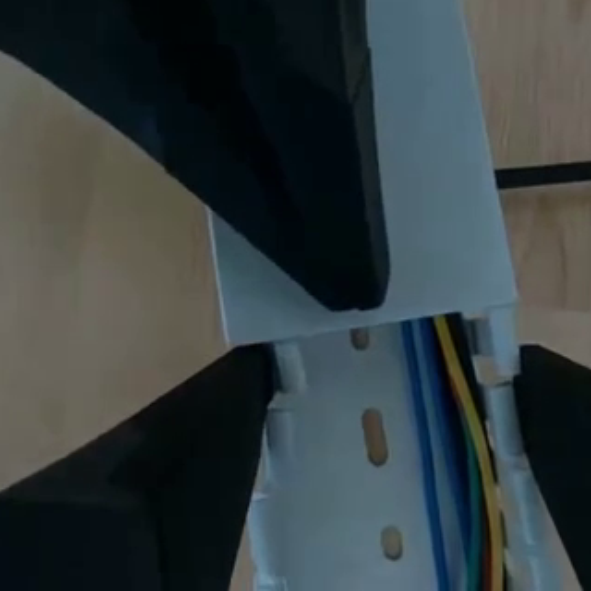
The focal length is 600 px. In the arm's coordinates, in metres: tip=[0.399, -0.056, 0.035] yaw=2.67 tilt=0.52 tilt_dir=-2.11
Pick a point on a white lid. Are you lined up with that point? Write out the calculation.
White lid: pixel (431, 148)
Going straight down, the gripper lands at: (389, 369)
Gap right in the picture ~ 0.005 m
Gap up in the picture ~ 0.036 m
Picture right, in the arm's axes = (cos(yaw), sin(yaw)) = (cos(2.67), sin(2.67)) = (-0.891, 0.454)
Picture up, in the arm's axes = (-sin(yaw), cos(yaw)) = (-0.454, -0.891)
Move = gap right * picture right + gap up * picture up = 0.005 * (-0.891, 0.454) + 0.036 * (-0.454, -0.891) = (-0.021, -0.030) m
New position = tip + move = (0.399, -0.056) + (-0.021, -0.030) = (0.378, -0.086) m
Distance to move = sqrt((-0.021)**2 + (-0.030)**2) = 0.037 m
Lined up (within 0.02 m)? 0.037 >= 0.02, so no
